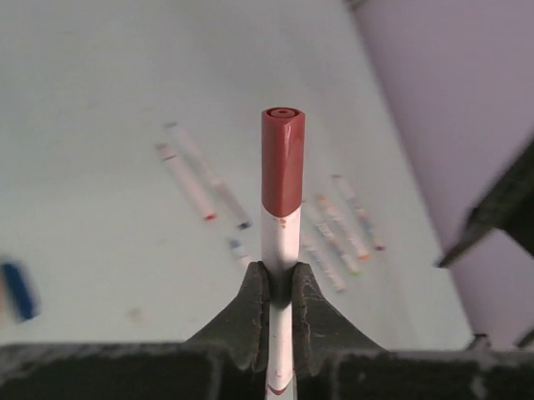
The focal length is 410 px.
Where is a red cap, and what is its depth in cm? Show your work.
Position in the image: (282, 119)
Edge pixels: (283, 107), (283, 216)
Size in the image = 216 − 107 = 109 px
True size ≈ 3.3 cm
Depth = focal length × true size / size in the image = 410 × 3.3 / 109 = 12.4 cm
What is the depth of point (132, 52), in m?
0.412
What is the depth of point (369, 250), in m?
0.606
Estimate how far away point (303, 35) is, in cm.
66.0
